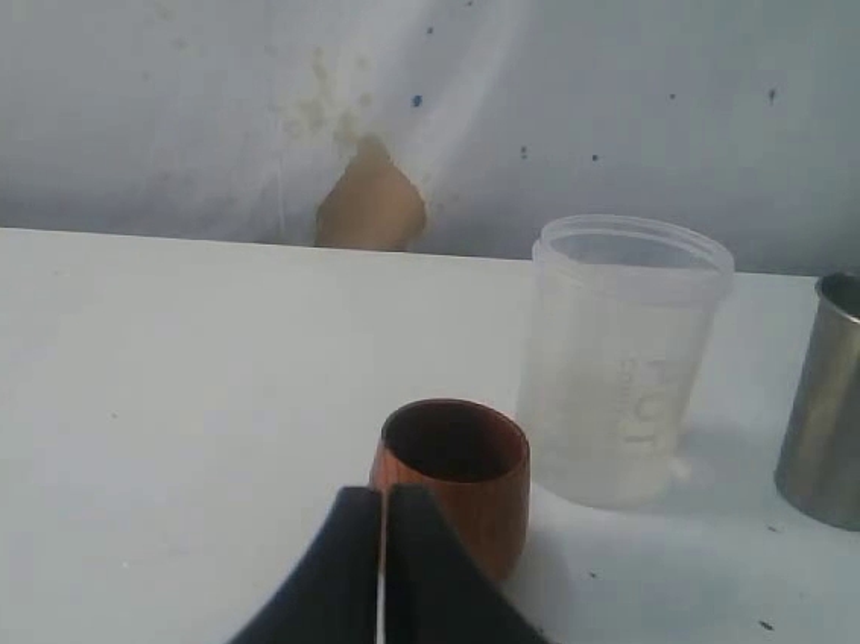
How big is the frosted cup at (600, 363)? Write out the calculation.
Physical size ≈ 16.6 cm
Opposite edges: (558, 492), (647, 221)
Size in pixels = √((647 - 558)² + (492 - 221)²) = 285 px
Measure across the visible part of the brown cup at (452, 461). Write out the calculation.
Physical size ≈ 7.8 cm
Opposite edges: (392, 415), (527, 519)
Size in pixels = √((527 - 392)² + (519 - 415)²) = 170 px
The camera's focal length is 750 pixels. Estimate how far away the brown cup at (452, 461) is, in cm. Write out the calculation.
Distance from the camera = focal length · physical size / size in pixels = 750 · 7.8 / 170 = 34.4 cm
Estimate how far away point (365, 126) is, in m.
0.750
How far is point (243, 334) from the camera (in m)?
0.590
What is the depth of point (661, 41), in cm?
69.1
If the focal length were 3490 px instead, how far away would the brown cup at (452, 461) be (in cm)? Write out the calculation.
Distance from the camera = focal length · physical size / size in pixels = 3490 · 7.8 / 170 = 160.1 cm
